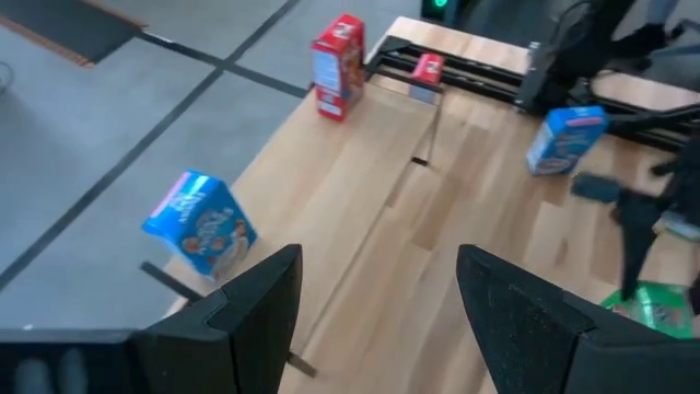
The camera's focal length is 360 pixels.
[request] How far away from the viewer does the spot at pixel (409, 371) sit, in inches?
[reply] 19.2 inches
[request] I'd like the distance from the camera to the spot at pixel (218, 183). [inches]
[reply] 13.4 inches
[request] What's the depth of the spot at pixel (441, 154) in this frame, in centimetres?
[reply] 67.6 centimetres
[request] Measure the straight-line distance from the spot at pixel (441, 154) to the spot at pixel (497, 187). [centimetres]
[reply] 11.8 centimetres
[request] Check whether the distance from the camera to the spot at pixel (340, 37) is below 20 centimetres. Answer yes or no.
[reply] no
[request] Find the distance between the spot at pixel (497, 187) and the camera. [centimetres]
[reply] 63.1 centimetres
